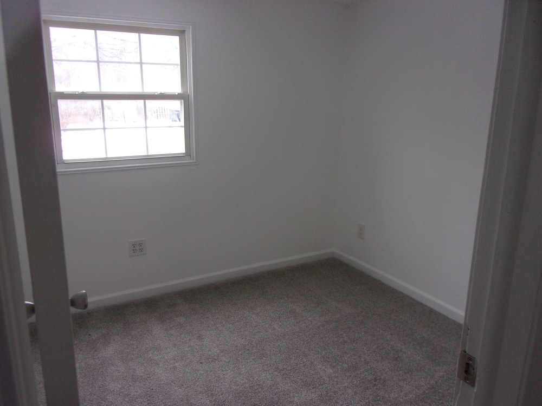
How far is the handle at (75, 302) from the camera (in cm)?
107.4
